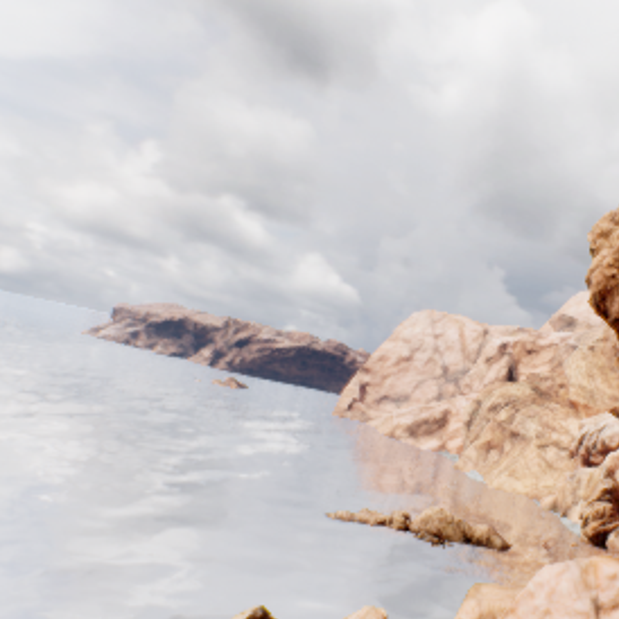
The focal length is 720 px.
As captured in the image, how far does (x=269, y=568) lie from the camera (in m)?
49.6

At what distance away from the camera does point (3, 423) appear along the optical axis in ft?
272

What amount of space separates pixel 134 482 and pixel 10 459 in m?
10.2

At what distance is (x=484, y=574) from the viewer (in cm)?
5559

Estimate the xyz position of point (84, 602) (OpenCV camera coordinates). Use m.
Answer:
(-10.97, 15.20, 40.00)

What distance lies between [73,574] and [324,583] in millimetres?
14911

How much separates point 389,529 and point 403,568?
1097 cm

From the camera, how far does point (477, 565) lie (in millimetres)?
57897

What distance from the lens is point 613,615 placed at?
19.8 metres

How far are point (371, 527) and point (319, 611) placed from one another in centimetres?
2245

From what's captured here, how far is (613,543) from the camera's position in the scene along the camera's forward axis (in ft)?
230

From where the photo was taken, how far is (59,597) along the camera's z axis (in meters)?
40.2

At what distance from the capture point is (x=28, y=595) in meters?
39.9

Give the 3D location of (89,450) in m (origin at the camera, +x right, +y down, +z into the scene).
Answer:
(-20.43, 14.16, 76.94)

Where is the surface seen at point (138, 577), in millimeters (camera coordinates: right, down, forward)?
(-9318, 15716, 44570)

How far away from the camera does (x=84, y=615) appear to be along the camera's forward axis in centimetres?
3832
